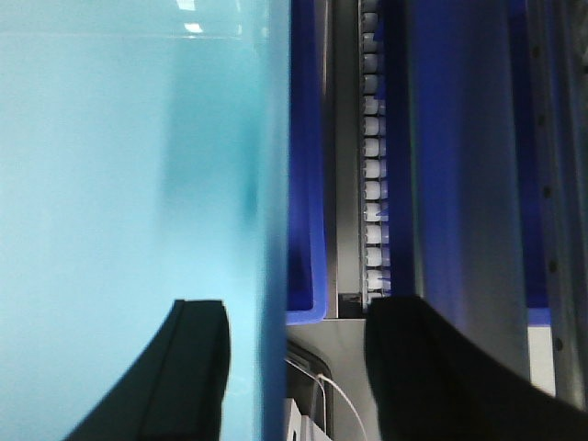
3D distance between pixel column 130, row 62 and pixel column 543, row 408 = 7.8 inches
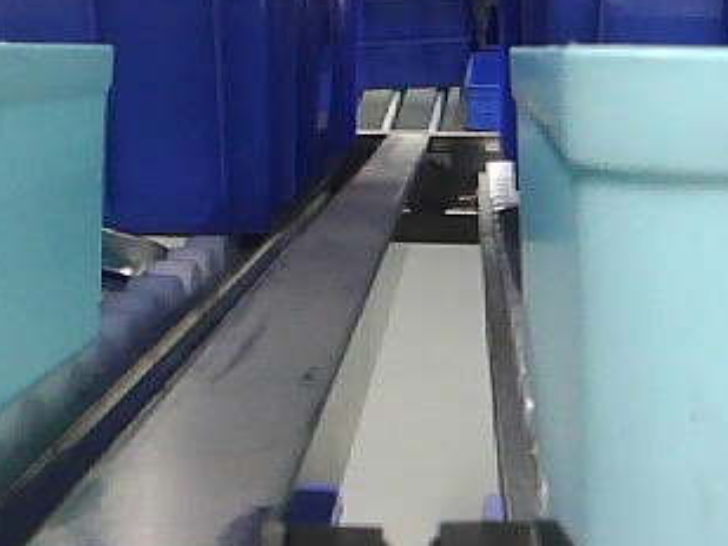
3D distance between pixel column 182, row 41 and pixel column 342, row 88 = 10.6 inches
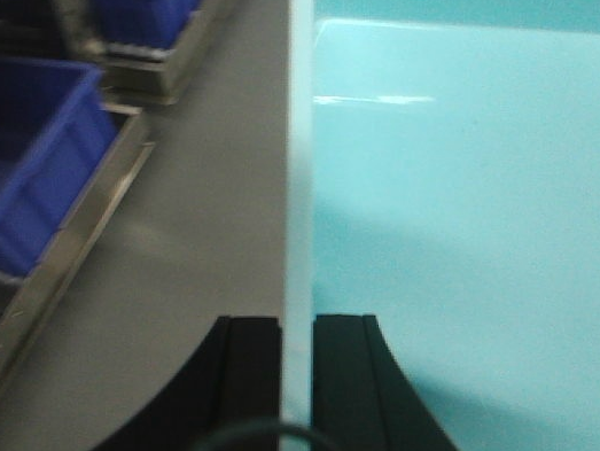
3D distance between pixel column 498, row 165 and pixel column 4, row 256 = 40.3 inches
